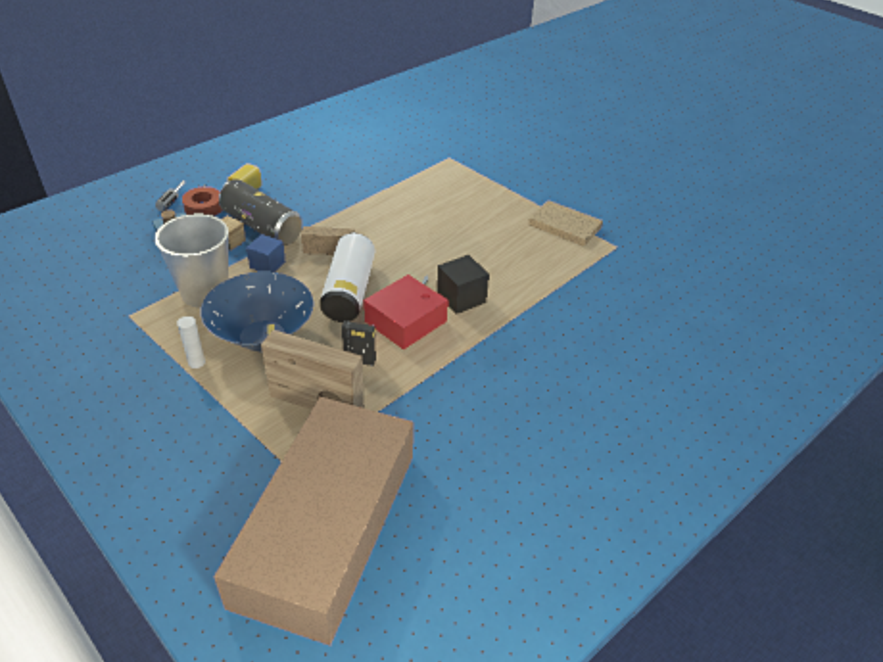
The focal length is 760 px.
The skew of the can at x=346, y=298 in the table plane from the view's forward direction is 3°.
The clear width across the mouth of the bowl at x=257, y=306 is 13 cm.
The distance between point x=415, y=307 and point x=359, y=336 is 9 cm.
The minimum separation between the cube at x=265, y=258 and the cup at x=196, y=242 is 4 cm.
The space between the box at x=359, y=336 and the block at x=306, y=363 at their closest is 6 cm.
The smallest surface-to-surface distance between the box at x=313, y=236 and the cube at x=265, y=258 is 3 cm.
